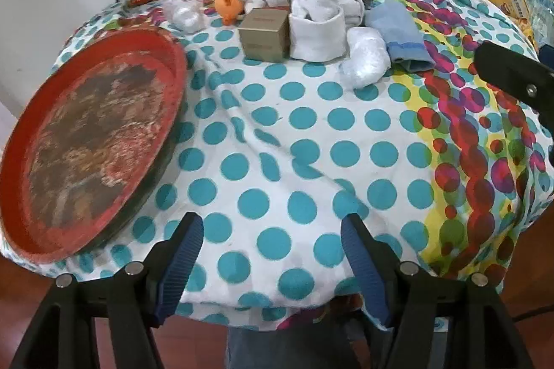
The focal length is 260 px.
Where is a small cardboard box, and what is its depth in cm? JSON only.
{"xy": [265, 29], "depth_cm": 23.8}
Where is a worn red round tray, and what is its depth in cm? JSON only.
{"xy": [88, 145], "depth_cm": 25.3}
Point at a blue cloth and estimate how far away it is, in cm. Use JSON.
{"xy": [389, 17], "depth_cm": 24.0}
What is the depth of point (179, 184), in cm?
21.2
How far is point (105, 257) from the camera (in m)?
0.18
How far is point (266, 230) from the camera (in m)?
0.18
